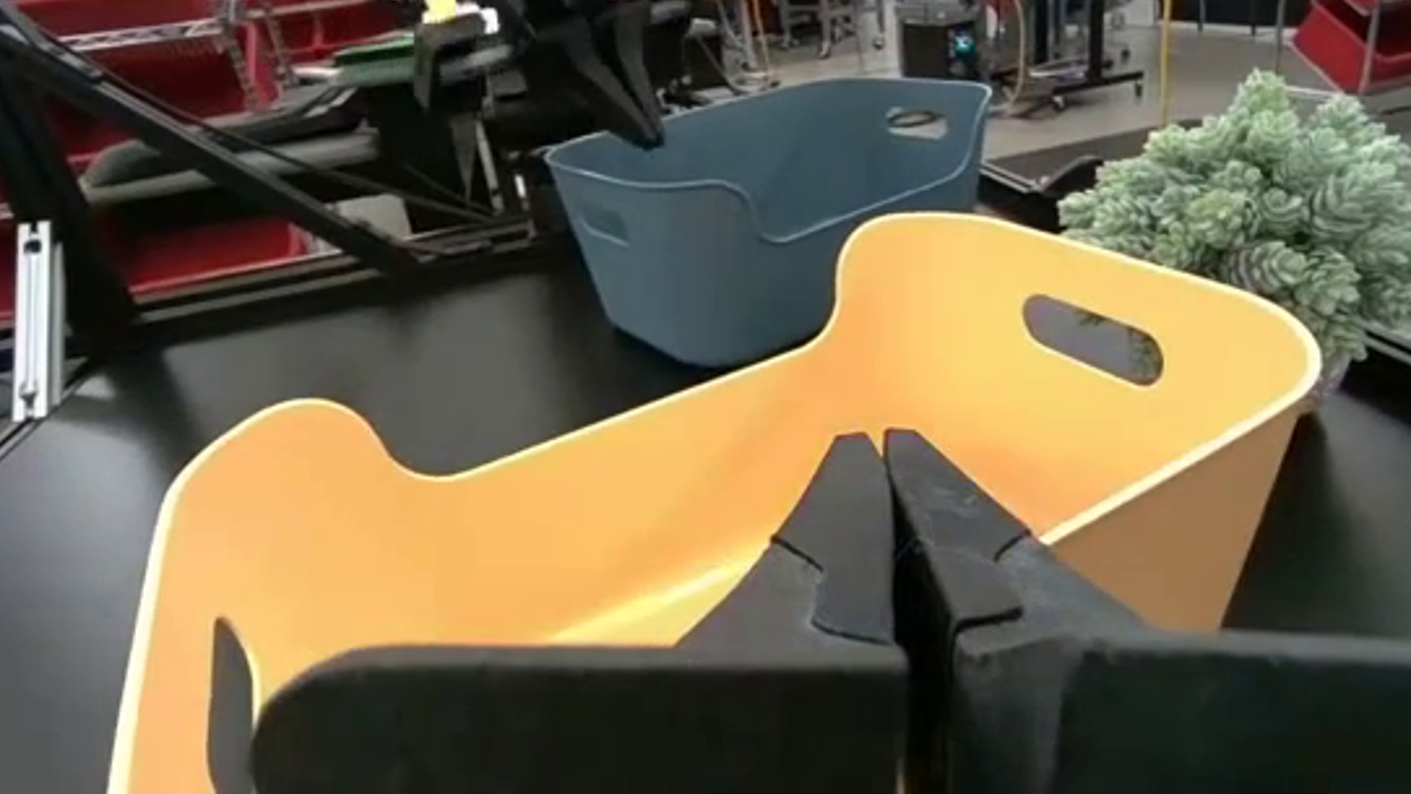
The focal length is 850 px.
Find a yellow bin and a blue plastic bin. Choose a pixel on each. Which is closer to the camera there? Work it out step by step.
Yellow bin: at (337, 550), depth ≈ 25.0 cm
Blue plastic bin: at (719, 217), depth ≈ 44.3 cm
Compare the depths: 25.0 < 44.3
Closer to the camera: yellow bin
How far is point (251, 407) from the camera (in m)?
0.531
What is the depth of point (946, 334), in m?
0.340
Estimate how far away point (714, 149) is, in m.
0.646
